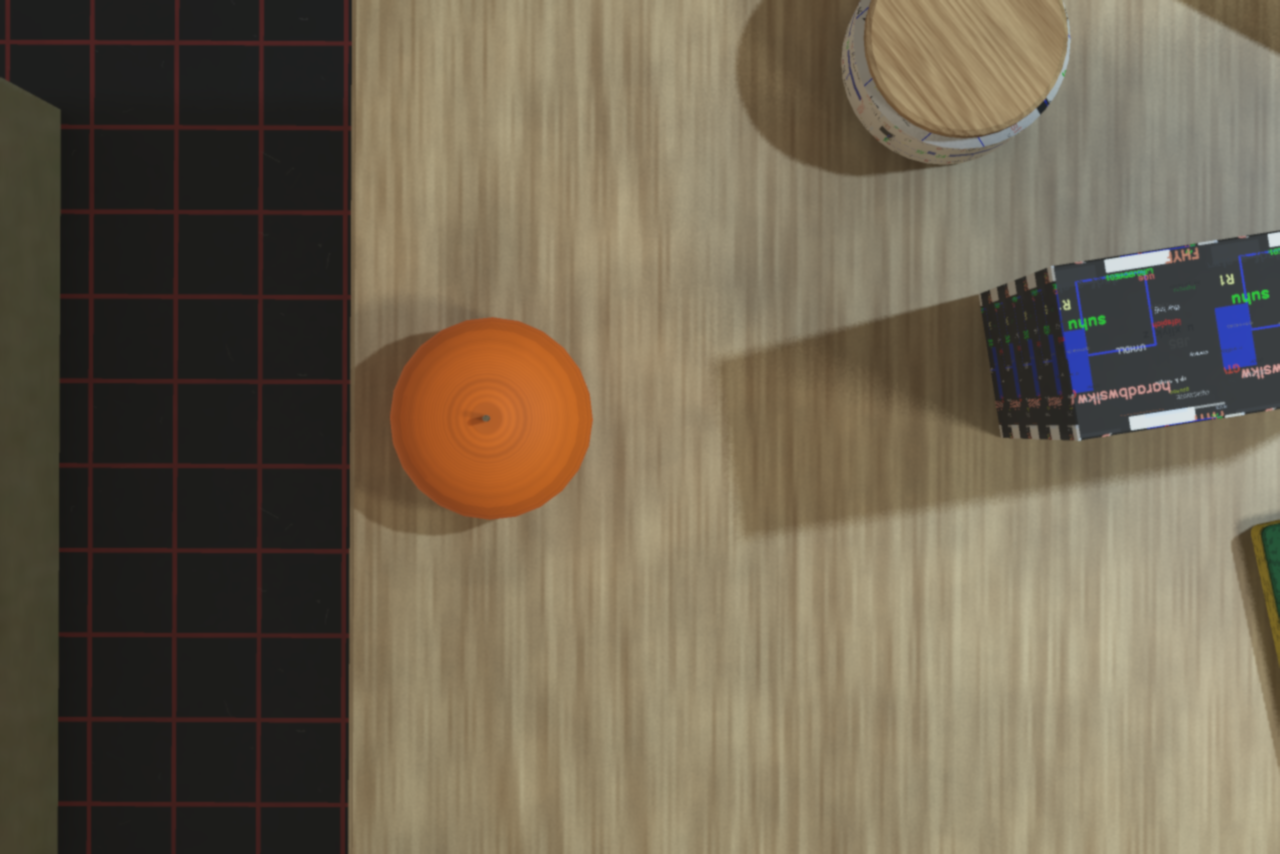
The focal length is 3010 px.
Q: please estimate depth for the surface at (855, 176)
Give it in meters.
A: About 1.25 m
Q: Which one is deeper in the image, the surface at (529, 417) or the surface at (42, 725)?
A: The surface at (42, 725)
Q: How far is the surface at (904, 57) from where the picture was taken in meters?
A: About 1.16 m
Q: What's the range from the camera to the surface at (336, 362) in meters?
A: About 1.98 m
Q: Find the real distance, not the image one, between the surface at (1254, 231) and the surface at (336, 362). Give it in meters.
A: About 0.86 m
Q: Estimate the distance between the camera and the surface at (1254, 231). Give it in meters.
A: About 1.25 m
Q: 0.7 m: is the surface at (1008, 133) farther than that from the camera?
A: Yep
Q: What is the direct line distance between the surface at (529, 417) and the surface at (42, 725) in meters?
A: About 0.85 m
